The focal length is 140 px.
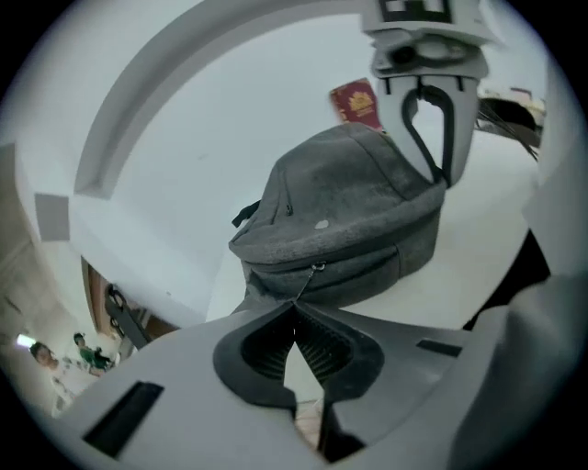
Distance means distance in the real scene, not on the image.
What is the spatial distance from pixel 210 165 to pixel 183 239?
39.8 centimetres

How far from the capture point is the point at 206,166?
0.46 meters

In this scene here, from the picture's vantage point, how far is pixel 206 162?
1.483 ft

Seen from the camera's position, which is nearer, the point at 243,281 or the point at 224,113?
the point at 243,281

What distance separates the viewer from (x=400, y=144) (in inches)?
3.80

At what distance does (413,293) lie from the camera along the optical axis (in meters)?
0.11

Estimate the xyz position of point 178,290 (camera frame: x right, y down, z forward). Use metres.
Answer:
(-0.615, 0.302, 0.589)

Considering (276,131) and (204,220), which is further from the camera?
(204,220)

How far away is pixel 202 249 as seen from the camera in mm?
648

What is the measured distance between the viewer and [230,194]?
536 mm

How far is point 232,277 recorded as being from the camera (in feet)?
0.90

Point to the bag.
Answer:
(340, 212)

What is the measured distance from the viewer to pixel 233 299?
227 millimetres

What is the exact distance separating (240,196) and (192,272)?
563mm

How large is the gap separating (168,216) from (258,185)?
459mm

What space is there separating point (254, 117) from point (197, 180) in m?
0.33

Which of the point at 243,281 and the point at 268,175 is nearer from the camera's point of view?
the point at 243,281

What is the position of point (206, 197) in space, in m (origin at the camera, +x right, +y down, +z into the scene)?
(-0.369, -0.155, 0.522)
